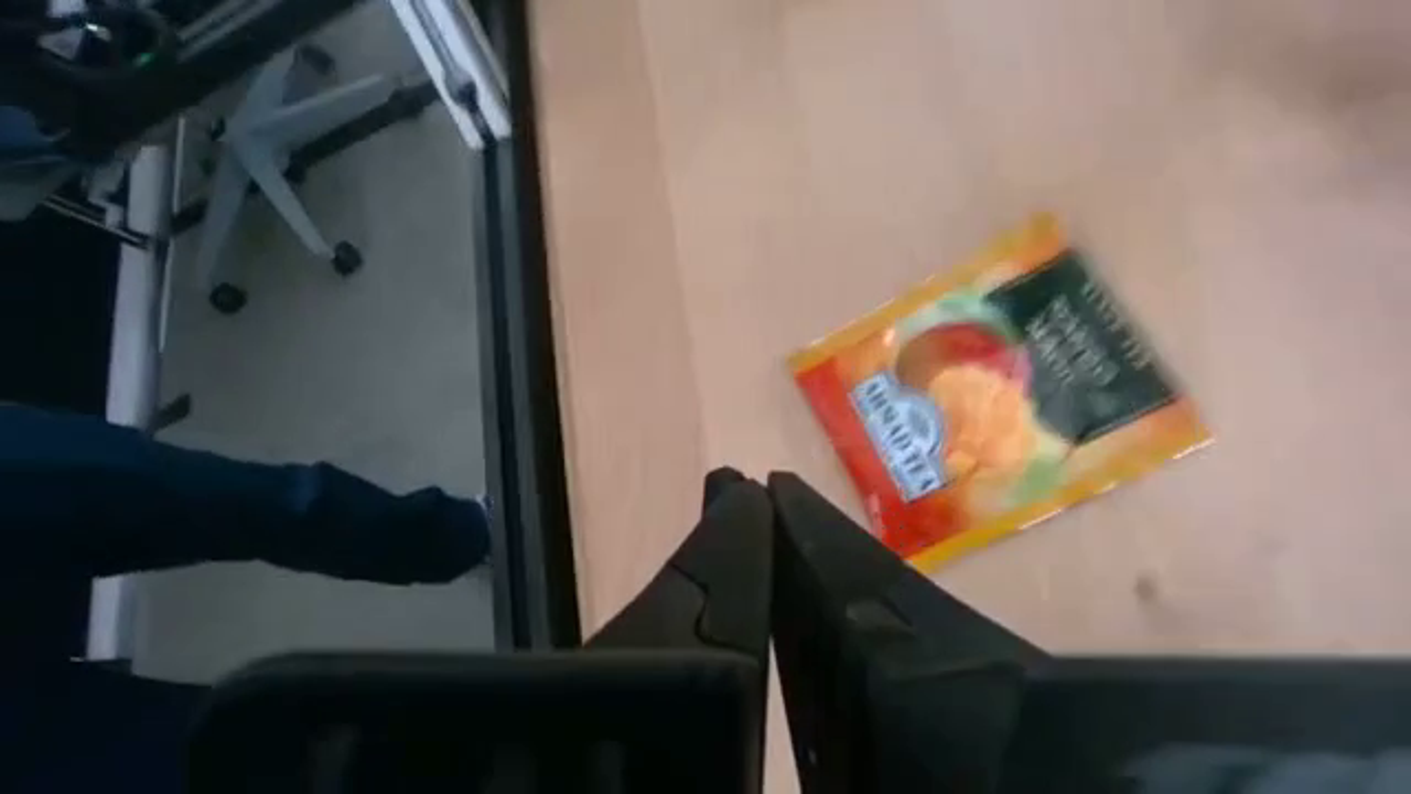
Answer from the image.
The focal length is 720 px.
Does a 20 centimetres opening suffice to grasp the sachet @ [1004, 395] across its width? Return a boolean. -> true
